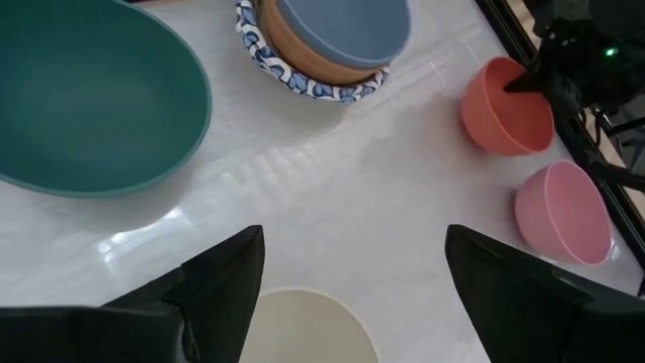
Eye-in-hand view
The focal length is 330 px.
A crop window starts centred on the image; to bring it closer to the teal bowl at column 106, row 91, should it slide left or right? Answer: left
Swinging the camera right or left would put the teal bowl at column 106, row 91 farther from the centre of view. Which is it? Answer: right
